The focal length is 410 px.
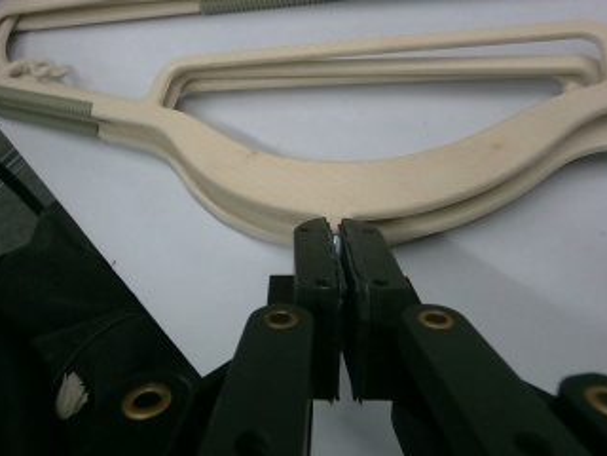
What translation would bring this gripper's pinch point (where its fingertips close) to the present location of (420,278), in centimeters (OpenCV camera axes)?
(2.5, 0.8, 0.4)

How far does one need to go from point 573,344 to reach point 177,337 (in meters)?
0.109

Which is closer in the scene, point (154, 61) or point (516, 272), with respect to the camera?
point (516, 272)

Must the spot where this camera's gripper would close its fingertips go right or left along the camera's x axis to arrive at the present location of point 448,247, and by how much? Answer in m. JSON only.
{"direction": "right", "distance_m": 0.033}

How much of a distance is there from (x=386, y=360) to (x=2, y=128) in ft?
0.684

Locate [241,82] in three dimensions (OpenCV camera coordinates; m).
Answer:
(-0.025, -0.058, 0.164)

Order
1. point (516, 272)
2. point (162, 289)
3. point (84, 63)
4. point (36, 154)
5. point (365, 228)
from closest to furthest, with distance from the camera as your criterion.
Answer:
point (365, 228) → point (516, 272) → point (162, 289) → point (36, 154) → point (84, 63)

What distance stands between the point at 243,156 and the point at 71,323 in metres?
0.188

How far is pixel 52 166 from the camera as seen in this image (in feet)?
0.568

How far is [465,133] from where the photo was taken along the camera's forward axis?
135 mm

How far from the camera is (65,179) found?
0.168 meters

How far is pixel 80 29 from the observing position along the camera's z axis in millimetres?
212

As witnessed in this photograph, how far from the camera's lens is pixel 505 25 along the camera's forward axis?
0.495 ft

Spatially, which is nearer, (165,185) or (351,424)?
(351,424)

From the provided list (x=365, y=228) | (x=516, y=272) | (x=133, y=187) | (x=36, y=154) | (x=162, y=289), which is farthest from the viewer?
(x=36, y=154)

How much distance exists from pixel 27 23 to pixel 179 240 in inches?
6.85

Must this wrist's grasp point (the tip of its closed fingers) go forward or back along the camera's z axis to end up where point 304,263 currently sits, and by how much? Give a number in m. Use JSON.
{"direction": "back", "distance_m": 0.032}

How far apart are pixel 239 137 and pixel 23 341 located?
0.177 m

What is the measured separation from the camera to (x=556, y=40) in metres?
0.143

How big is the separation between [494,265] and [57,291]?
0.256m

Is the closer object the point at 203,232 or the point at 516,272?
the point at 516,272

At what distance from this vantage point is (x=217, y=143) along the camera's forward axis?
0.418 ft

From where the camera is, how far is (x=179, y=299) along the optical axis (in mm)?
133

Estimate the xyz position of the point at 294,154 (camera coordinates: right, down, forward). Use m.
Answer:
(-0.003, -0.026, 0.147)

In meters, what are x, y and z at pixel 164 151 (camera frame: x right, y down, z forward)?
(-0.052, -0.029, 0.154)

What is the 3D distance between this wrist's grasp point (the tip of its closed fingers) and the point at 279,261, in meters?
0.017

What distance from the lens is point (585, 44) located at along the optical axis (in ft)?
0.460
